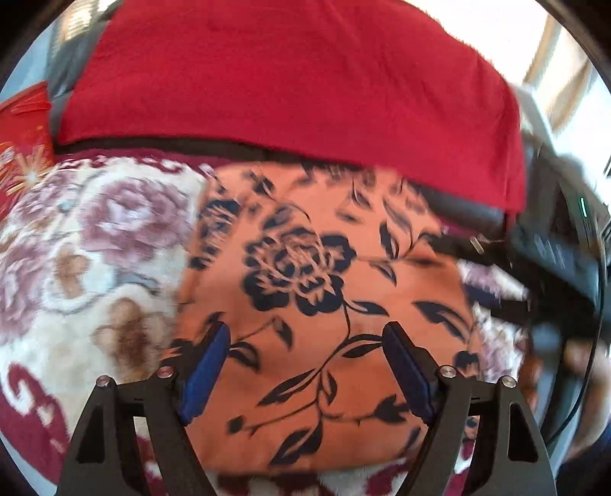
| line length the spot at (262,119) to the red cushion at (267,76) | 8.6 centimetres. |
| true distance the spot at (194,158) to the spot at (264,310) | 29.7 centimetres. |
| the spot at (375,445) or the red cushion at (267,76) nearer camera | The spot at (375,445). |
